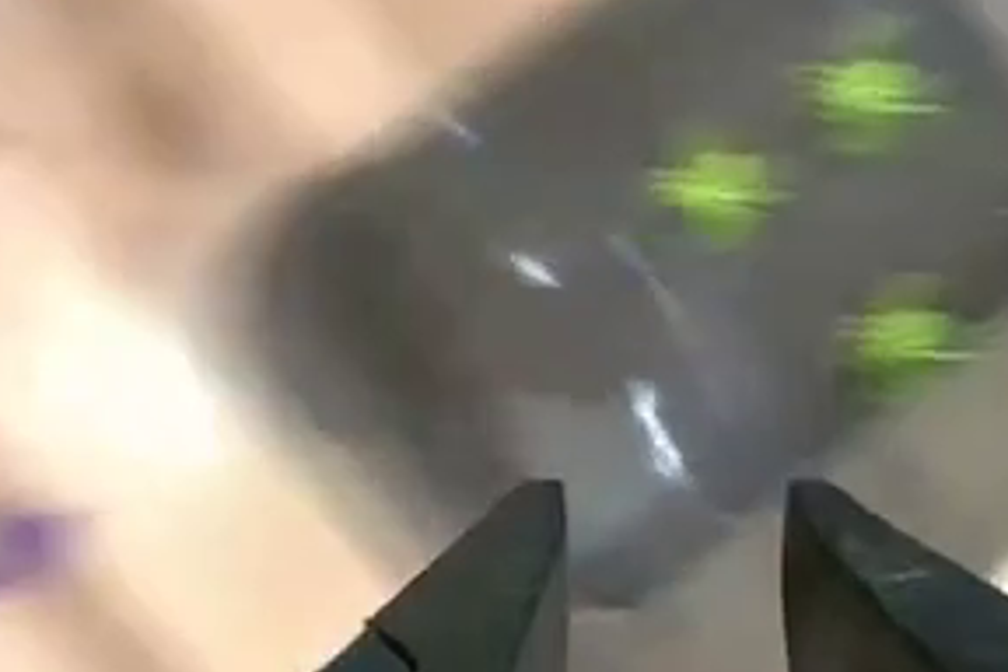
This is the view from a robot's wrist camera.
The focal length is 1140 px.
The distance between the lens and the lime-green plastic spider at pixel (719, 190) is 28 cm.
